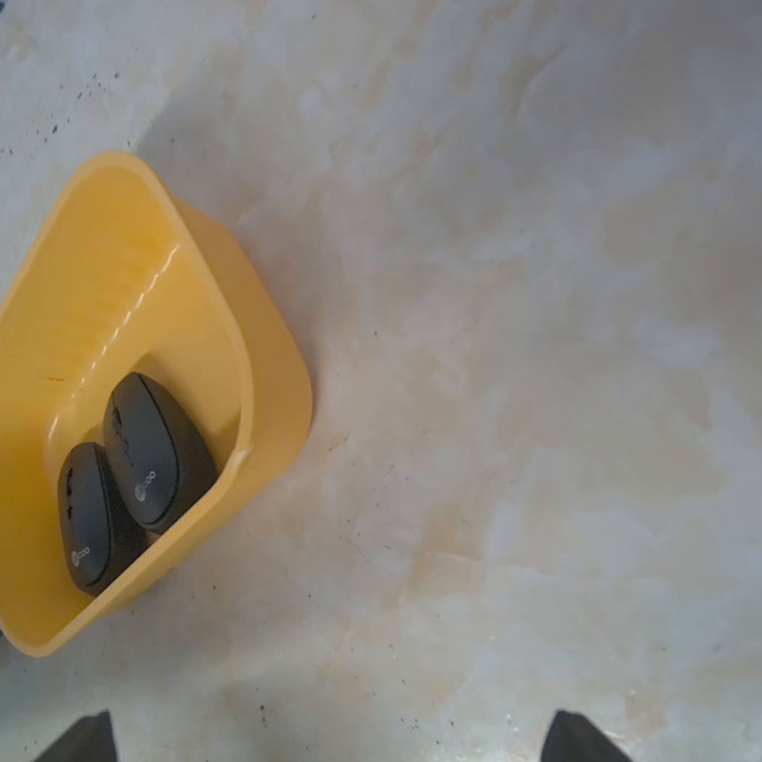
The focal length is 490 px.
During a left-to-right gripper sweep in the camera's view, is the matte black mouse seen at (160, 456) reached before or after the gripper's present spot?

before

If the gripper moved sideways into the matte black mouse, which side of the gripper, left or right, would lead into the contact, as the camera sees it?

left

